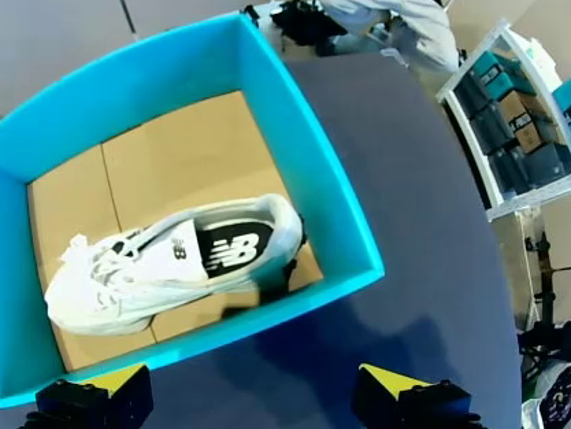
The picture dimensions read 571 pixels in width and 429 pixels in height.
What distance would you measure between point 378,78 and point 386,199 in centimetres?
23.0

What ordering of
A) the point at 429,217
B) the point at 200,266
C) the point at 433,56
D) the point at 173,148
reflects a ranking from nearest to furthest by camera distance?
the point at 200,266 → the point at 173,148 → the point at 429,217 → the point at 433,56

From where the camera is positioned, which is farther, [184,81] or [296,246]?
[184,81]

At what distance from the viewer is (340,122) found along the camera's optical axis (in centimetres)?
40.5

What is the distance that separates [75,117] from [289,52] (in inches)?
57.51

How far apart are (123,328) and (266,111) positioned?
28.3 cm

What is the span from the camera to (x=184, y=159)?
348 mm

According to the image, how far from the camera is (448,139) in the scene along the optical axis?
436 mm

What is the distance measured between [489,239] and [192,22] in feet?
5.513

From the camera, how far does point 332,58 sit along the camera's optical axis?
448mm

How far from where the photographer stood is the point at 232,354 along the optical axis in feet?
0.970

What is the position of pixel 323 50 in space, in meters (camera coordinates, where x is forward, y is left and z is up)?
(1.504, -0.246, 0.980)

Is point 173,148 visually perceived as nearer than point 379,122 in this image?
Yes

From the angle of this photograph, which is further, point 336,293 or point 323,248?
point 323,248

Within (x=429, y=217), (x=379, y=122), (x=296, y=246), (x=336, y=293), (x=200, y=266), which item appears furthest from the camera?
(x=379, y=122)

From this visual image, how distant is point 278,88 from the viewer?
259mm

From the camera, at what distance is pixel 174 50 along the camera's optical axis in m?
0.267

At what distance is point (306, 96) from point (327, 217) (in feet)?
0.771

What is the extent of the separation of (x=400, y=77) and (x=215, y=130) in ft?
1.145

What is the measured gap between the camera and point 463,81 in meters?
1.272

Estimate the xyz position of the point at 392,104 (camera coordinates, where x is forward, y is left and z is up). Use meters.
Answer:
(0.434, -0.178, 0.186)

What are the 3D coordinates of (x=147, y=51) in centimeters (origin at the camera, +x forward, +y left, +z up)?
(25.0, 13.9, 18.4)

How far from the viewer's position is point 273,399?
286mm
